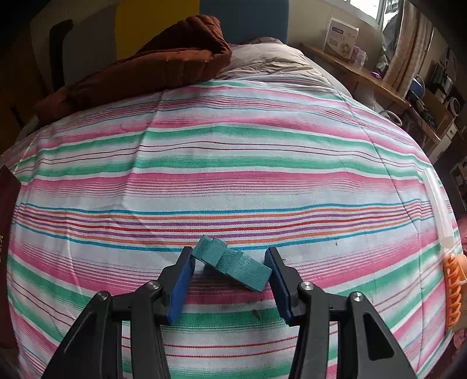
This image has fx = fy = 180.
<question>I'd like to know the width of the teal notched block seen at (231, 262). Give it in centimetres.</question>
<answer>1.6 cm</answer>
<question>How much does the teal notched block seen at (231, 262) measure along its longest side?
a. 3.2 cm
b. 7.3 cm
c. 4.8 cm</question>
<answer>c</answer>
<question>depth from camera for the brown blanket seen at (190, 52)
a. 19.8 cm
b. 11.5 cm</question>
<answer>a</answer>
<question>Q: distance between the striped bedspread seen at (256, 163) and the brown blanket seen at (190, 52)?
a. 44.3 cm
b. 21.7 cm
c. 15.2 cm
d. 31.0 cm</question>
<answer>b</answer>
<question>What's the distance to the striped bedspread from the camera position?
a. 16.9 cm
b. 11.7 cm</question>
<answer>a</answer>
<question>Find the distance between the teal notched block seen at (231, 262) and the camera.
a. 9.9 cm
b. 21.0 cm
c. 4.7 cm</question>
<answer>a</answer>
